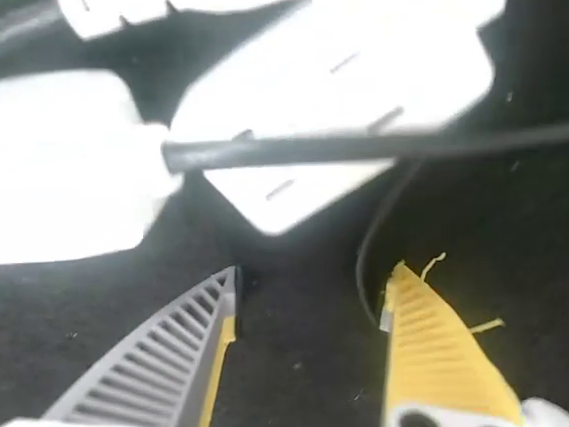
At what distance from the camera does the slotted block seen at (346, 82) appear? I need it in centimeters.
6.7

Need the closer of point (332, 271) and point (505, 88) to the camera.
point (505, 88)

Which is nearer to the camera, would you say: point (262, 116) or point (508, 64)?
point (262, 116)

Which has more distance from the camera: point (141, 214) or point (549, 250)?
point (549, 250)

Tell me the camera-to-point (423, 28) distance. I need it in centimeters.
6.4

